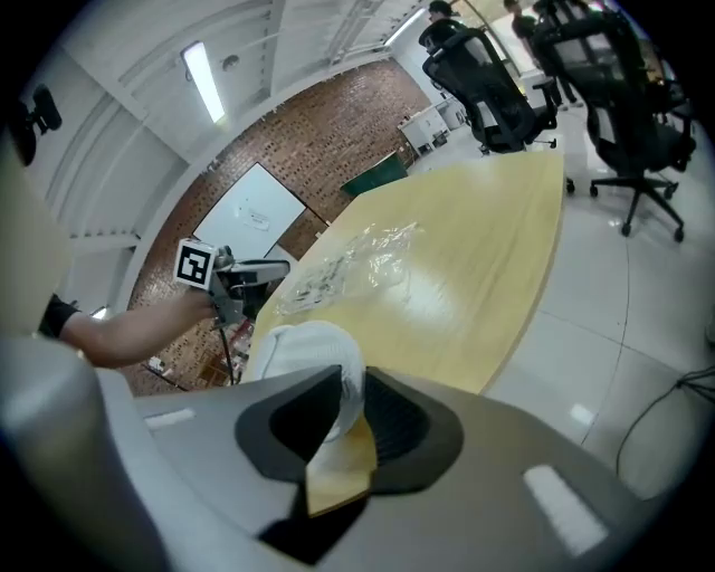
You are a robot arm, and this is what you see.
How far away does the spot at (434, 261) sit from the point where this was shot (centimeters)? Tell me briefly. Depth: 16.4 cm.
From where this photo was taken, how far away is the spot at (391, 310) (centimeters)? Tell me briefly. 16.6 cm.
How far is the spot at (391, 310) away from the spot at (489, 193) (centimeters)? Tell me briefly. Roughly 18.4 cm.
the depth at the spot at (215, 234) (centimeters)? Tell me briefly. About 161.9 cm from the camera.
At what distance from the camera does the spot at (402, 219) appear (centimeters)? Tell me briefly. That's 26.2 cm.
what is distance of the spot at (363, 161) to the camera
Measure in centimeters. Tell me briefly. 271.4 cm from the camera.
Given the spot at (206, 311) and the spot at (489, 193), return the one farther from the camera. Tell me briefly. Farther: the spot at (206, 311)
I'm wondering how far the spot at (206, 311) is from the spot at (363, 161). Measure in centimeters. Tell me briefly. Close to 341.5 cm.
